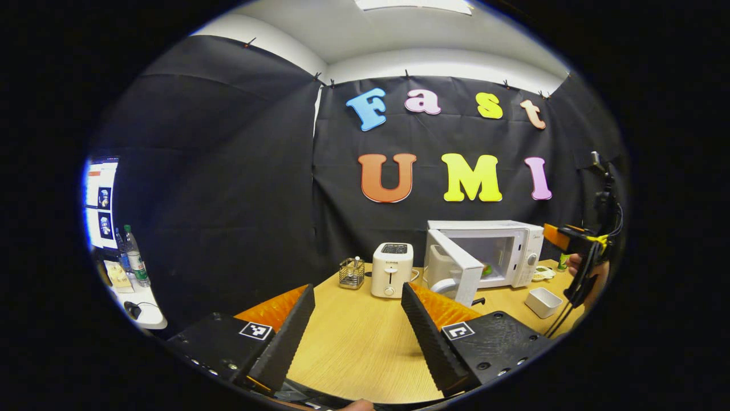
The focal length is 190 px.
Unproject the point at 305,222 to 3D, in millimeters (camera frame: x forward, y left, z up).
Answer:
(920, 301, -85)

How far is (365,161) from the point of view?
935 mm

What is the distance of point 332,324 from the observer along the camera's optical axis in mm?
330

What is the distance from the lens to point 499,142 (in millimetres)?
749

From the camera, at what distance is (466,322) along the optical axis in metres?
0.065

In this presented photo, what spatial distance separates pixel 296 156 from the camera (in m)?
0.866

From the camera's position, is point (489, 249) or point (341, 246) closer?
point (489, 249)

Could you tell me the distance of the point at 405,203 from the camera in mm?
883

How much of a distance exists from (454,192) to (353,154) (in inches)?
22.69

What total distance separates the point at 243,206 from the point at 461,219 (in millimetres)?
1004

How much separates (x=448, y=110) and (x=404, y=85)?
0.340 metres

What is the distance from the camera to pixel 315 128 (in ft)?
3.278

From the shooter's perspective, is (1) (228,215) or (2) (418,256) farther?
(2) (418,256)

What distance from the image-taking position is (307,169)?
932mm

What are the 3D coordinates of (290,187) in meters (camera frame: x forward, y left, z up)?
(0.843, 0.359, 0.115)

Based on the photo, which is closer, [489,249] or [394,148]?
[489,249]

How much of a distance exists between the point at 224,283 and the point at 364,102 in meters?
1.306

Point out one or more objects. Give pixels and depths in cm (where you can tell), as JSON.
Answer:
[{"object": "white tray", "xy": [543, 301]}, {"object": "white side table", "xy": [145, 311]}, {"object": "white toaster", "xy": [392, 269], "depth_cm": 45.6}, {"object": "small wire holder", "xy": [352, 273]}, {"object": "microwave", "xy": [502, 251], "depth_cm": 47.3}, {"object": "wooden bench", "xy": [359, 342], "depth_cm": 26.8}]
